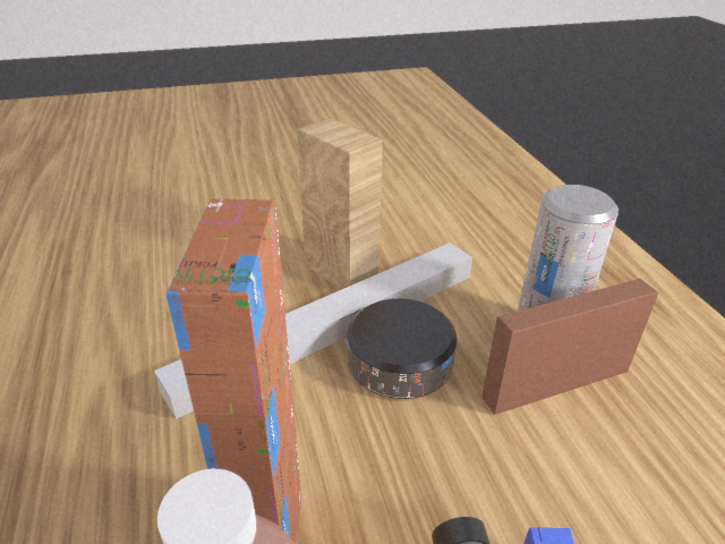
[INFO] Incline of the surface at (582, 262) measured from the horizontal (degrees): 90 degrees
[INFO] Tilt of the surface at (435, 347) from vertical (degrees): 90 degrees
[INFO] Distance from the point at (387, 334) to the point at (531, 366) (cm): 11 centimeters
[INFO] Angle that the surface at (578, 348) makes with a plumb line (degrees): 0 degrees
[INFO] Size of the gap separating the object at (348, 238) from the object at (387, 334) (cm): 5 centimeters
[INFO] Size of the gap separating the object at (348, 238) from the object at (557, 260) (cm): 14 centimeters
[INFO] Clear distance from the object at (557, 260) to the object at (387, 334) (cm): 6 centimeters
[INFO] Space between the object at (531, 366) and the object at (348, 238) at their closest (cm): 16 centimeters
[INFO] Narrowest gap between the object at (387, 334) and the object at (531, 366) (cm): 3 centimeters
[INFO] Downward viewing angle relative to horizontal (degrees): 36 degrees
